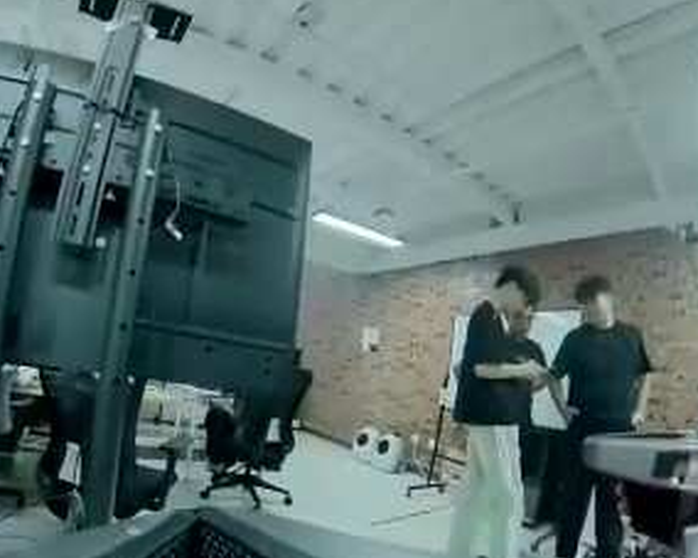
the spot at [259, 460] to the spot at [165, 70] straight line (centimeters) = 267.6
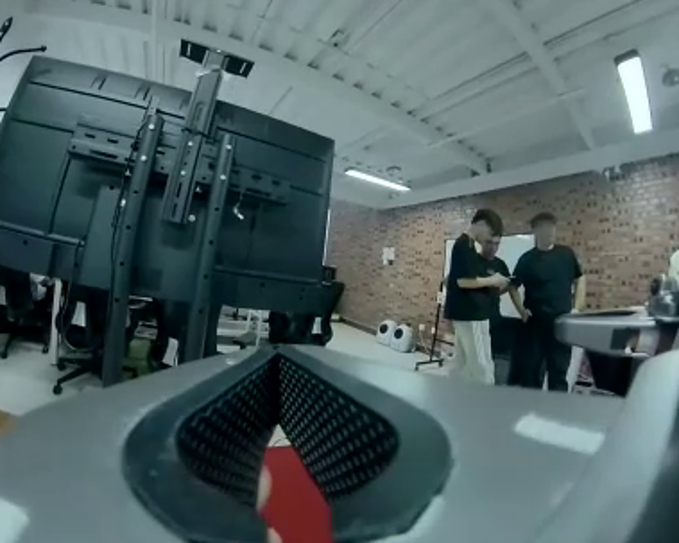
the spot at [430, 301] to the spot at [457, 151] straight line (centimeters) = 210.7
